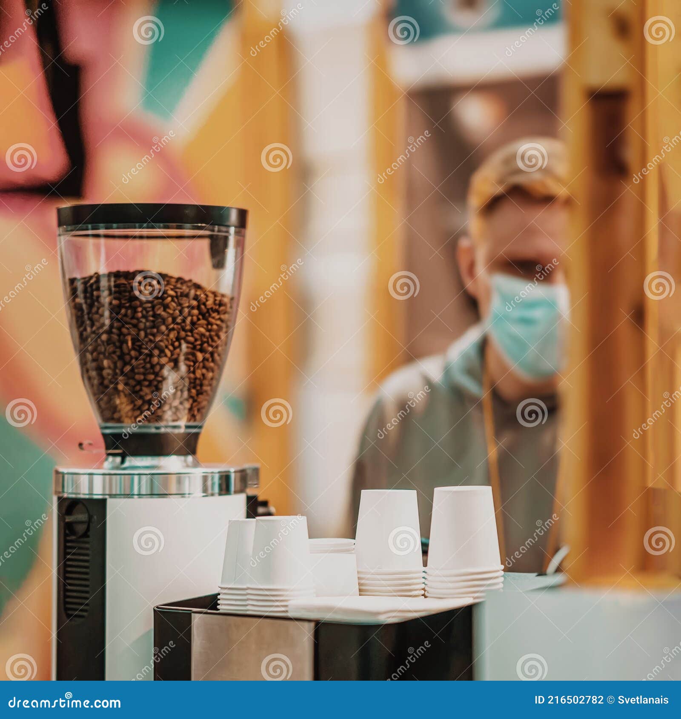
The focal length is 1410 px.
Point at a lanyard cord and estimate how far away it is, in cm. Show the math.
Pixel: (493, 457)
Edge pixels: (484, 361), (502, 562)
Apparent span = √((502 − 484)² + (562 − 361)²) = 202 px
True span ≈ 22.2 cm
Depth = focal length × true span / apparent span = 1410 × 22.2 / 202 = 155.0 cm
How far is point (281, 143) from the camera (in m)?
1.67
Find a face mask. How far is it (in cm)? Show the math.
Pixel: (528, 324)
Edge pixels: (515, 277), (544, 379)
Apparent span = √((544 − 515)² + (379 − 277)²) = 106 px
True span ≈ 11.7 cm
Depth = focal length × true span / apparent span = 1410 × 11.7 / 106 = 155.6 cm
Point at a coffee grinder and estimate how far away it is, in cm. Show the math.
Pixel: (143, 423)
Edge pixels: (121, 679), (164, 204)
Apparent span = √((164 − 121)² + (679 − 204)²) = 477 px
True span ≈ 39.9 cm
Depth = focal length × true span / apparent span = 1410 × 39.9 / 477 = 117.9 cm
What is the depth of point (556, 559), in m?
1.50
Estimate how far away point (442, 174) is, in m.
1.58
